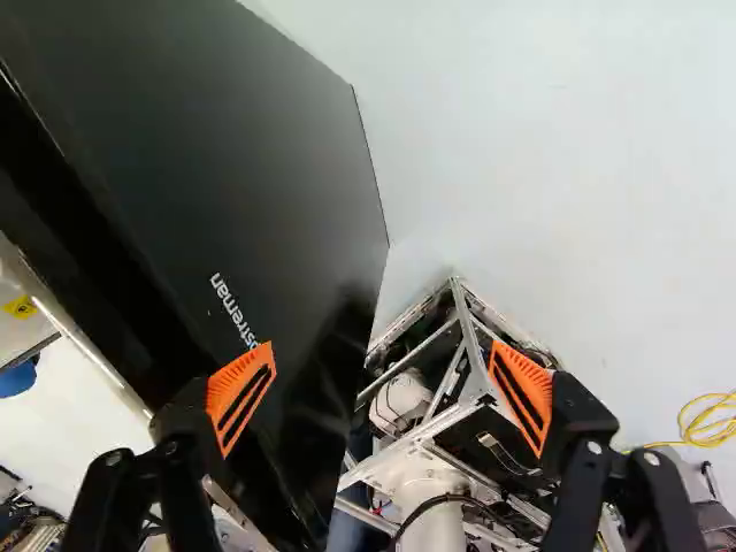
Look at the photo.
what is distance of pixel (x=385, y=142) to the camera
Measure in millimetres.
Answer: 770 millimetres
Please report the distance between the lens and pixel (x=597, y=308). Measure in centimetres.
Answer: 93.9 centimetres
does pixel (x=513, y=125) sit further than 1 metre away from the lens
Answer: no
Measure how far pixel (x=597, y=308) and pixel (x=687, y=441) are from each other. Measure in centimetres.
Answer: 93.6 centimetres
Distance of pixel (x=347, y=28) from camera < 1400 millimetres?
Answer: yes
